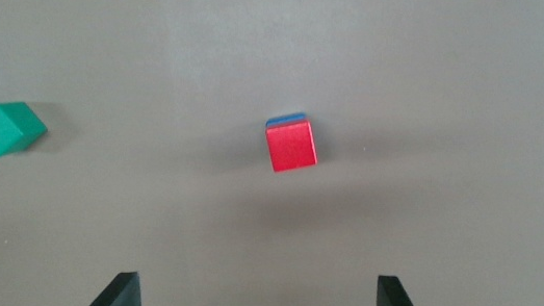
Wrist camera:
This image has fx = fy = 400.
**Compared with panning right, does panning the camera left carry more or less chance of the green block at (8,128) blocking the middle of the view?**
More

**In a left-to-right scan of the image, is the green block at (8,128) met before or after the midpoint?**
Before

